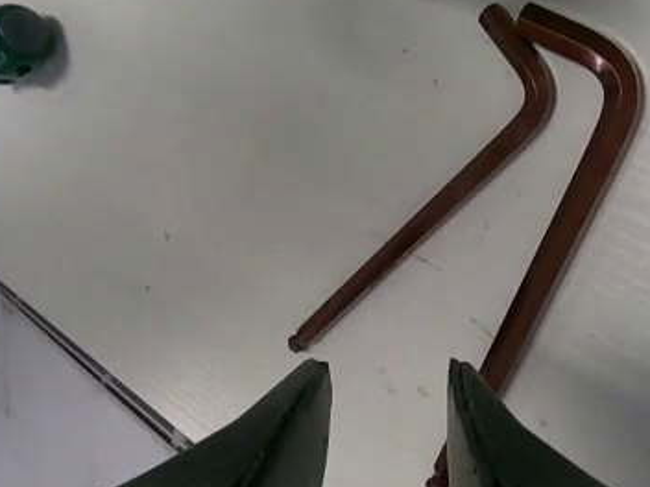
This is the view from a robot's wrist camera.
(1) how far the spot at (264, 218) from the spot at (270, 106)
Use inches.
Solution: 1.9 inches
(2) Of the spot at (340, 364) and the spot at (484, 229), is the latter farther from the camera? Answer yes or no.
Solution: no
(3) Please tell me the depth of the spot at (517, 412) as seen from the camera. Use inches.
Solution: 9.8 inches
